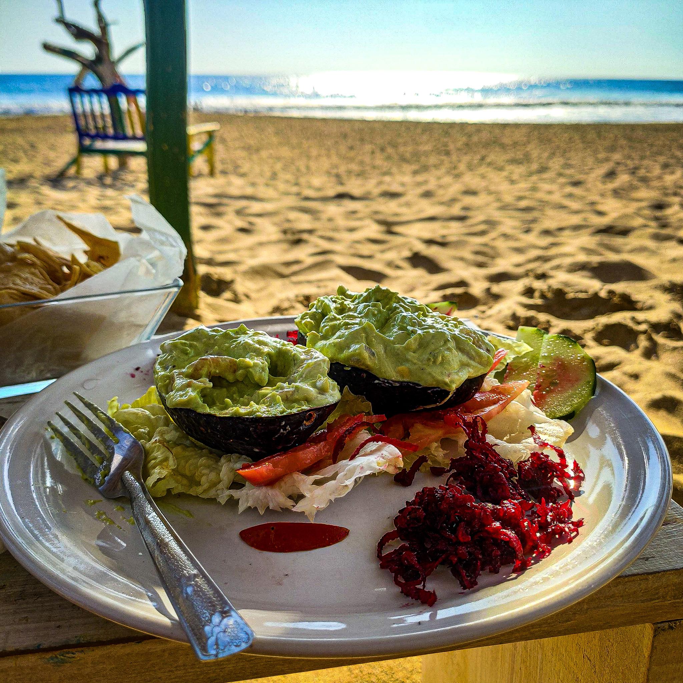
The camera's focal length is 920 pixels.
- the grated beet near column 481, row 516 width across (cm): 7.9
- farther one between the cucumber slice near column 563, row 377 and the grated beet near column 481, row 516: cucumber slice
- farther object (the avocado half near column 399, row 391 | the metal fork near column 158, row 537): avocado half
